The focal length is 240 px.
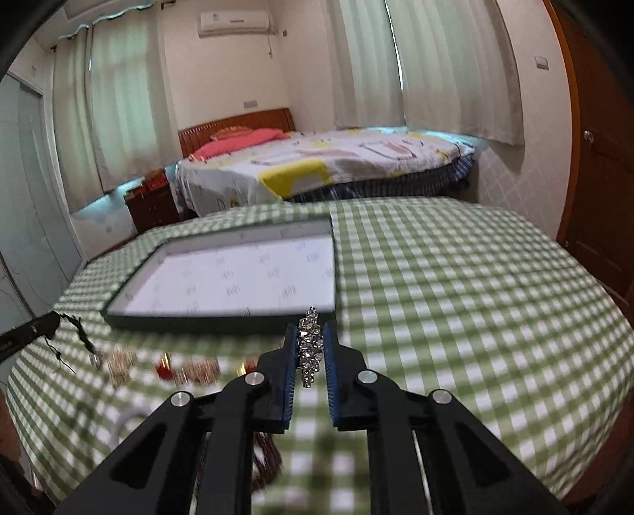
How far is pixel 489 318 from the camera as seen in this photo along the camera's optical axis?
8.00 inches

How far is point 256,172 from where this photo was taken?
64.5 cm

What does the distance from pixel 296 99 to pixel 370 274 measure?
2.930 meters

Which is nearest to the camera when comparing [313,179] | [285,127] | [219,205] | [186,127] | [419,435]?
[419,435]

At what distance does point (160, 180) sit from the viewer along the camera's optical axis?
6.028ft

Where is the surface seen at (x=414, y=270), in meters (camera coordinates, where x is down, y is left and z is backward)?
(-0.001, -0.136, -0.292)

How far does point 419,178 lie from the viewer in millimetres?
972

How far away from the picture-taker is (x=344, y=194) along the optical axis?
0.755 meters

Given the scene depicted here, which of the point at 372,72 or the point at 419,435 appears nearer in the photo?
the point at 419,435

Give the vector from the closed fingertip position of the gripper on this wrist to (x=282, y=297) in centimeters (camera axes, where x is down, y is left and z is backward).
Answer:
(-0.6, 3.2, -15.5)

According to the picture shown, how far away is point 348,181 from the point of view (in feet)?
2.456

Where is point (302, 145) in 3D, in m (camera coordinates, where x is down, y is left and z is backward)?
(-0.660, 0.033, -1.153)

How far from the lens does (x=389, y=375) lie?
7.12 inches

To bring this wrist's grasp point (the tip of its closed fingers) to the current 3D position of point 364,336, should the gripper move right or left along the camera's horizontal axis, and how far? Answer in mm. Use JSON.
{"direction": "right", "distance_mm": 52}

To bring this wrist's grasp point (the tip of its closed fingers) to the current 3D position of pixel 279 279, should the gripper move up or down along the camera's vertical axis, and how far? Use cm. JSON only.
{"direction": "up", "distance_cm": 2.7}

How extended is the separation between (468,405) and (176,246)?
50.2cm

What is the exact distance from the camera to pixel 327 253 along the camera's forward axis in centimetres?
35.0

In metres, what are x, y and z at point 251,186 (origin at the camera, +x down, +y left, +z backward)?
(-0.238, 0.159, -0.636)

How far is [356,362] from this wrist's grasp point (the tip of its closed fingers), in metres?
0.049

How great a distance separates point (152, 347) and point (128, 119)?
2599 mm

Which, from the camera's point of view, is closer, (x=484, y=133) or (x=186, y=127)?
(x=484, y=133)

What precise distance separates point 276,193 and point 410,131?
1466 mm

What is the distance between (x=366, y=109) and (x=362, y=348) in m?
2.048

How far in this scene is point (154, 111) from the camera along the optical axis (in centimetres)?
164.3

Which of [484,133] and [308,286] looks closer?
[308,286]

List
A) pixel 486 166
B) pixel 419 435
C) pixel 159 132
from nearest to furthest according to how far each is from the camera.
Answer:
pixel 419 435 → pixel 486 166 → pixel 159 132

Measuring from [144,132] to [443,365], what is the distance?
274.9 centimetres
